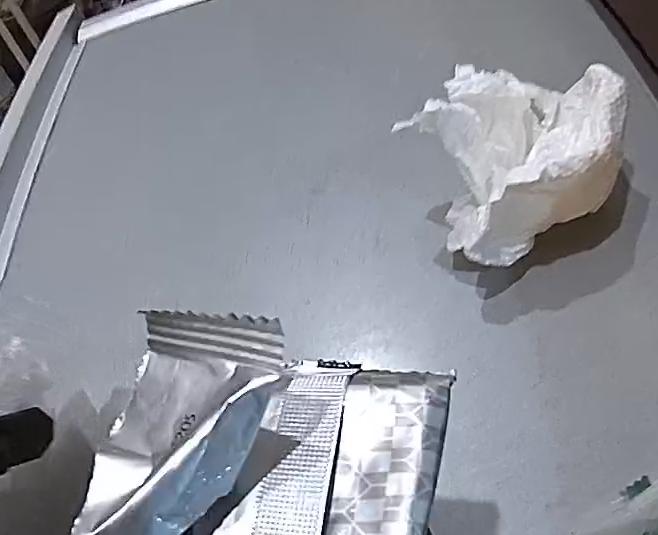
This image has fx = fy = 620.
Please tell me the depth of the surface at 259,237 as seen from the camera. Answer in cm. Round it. 27 cm.
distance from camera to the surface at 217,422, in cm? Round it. 10 cm.
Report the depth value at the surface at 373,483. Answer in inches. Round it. 4 in.
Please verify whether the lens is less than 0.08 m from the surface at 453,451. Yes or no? No.
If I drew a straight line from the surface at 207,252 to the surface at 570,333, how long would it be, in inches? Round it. 6 in.
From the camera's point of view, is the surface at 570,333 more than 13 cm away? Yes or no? Yes.
